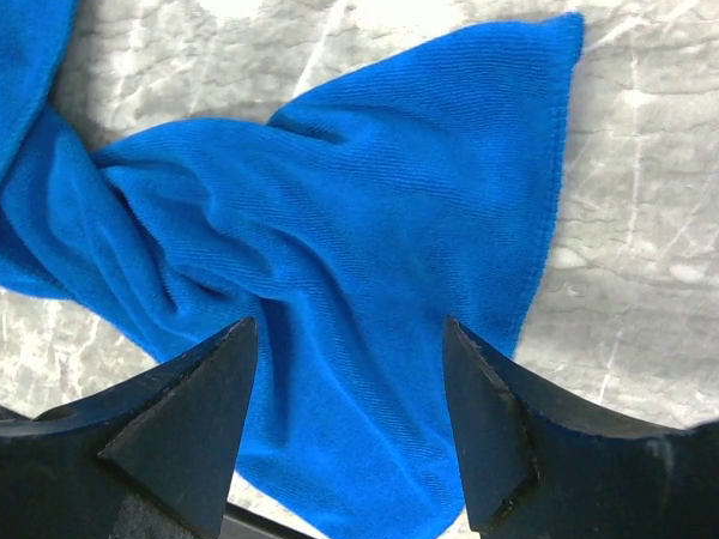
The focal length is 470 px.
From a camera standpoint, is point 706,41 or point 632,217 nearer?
point 706,41

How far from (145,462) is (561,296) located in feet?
0.479

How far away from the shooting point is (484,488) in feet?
0.310

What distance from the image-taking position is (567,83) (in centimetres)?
13.2

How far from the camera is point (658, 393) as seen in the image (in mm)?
171

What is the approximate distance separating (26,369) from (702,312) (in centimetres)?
35.8

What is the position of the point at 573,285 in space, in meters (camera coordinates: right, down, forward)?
(0.077, 0.006, 0.168)

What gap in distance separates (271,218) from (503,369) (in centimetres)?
11.0

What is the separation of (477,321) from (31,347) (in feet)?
0.884

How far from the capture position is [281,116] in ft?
0.562

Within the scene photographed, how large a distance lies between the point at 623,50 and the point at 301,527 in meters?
0.267

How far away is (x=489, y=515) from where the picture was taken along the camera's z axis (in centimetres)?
9.0

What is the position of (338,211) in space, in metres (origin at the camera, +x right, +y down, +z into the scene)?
(-0.008, -0.021, 0.174)

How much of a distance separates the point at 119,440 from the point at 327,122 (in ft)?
0.402

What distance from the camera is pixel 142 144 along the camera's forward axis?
19.1 centimetres

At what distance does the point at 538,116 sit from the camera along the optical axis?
5.53 inches

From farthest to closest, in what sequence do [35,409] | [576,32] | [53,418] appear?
[35,409]
[576,32]
[53,418]

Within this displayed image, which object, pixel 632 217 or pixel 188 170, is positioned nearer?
pixel 632 217

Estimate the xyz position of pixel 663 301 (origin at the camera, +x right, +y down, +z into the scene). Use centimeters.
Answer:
(10.5, 1.1, 16.0)

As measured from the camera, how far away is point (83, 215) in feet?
0.634

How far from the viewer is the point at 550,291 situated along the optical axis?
17.2 cm

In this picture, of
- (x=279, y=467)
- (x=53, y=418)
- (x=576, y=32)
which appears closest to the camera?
(x=53, y=418)

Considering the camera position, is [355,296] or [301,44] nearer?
[301,44]
